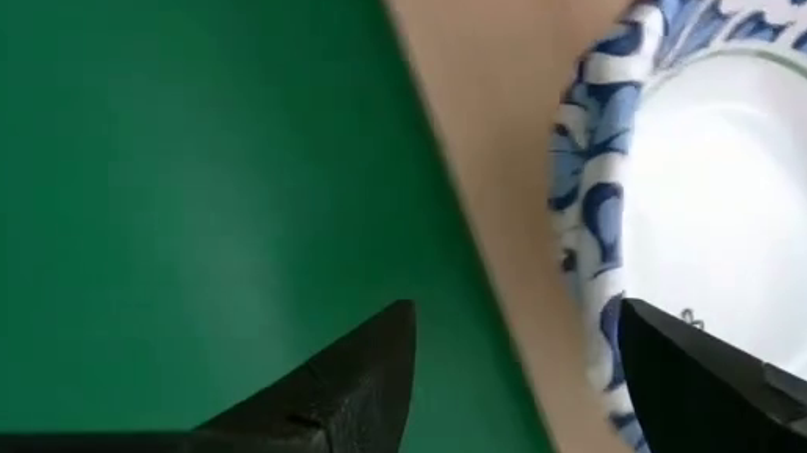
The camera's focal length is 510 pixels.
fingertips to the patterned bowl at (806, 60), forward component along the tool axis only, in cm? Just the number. 10.5
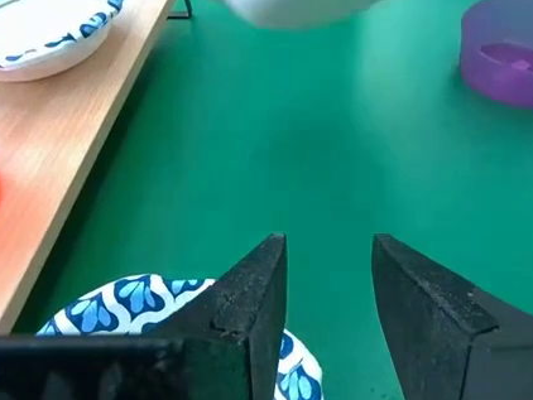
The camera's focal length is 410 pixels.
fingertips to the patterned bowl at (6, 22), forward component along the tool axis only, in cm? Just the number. 29.4
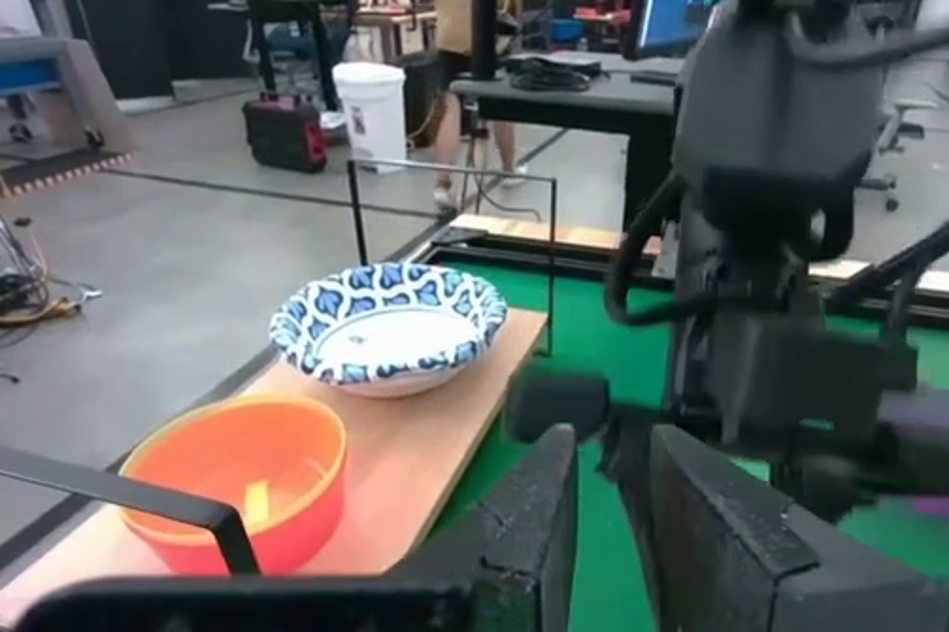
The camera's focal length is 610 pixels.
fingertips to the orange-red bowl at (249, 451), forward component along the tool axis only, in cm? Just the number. 23.9
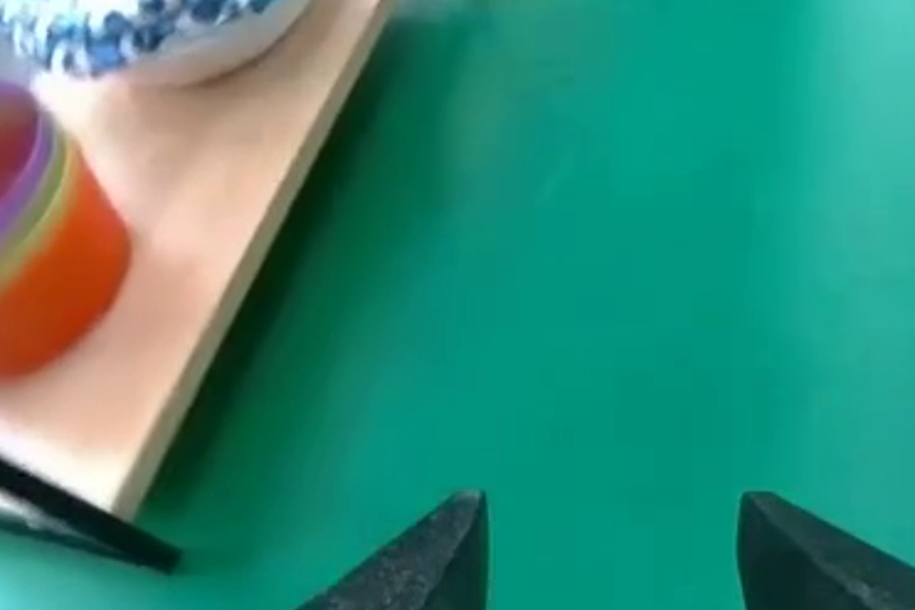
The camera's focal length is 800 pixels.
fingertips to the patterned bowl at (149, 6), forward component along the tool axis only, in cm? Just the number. 27.6
